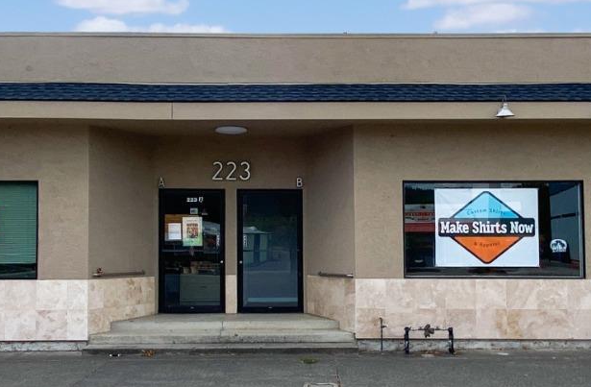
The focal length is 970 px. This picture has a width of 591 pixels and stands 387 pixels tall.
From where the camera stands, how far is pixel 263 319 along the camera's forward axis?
51.2ft

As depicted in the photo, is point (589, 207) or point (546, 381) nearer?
point (546, 381)

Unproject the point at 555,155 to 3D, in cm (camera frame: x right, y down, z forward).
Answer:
(394, -57, 1438)

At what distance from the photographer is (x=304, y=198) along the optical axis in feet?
53.3

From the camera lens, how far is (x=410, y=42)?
47.7ft

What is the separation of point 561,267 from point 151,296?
661 cm

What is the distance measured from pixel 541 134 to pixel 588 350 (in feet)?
10.6

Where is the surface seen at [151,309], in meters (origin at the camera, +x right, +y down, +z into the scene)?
(-2.32, 1.86, 16.30)

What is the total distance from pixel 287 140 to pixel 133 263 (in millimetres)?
3171

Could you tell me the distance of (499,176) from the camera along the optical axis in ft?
47.3

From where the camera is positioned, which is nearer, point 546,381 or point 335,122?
point 546,381

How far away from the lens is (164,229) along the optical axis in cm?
1643

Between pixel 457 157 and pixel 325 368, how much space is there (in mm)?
3745

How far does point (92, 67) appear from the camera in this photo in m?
14.8

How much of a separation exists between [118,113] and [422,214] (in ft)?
15.3

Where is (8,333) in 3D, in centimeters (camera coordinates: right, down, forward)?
(-412, 199, 1467)

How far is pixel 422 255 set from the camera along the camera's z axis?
47.5ft

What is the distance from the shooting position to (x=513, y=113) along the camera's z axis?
13506 millimetres

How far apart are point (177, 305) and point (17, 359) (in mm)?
3086

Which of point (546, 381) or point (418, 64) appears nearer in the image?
point (546, 381)

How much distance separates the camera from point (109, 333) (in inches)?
584
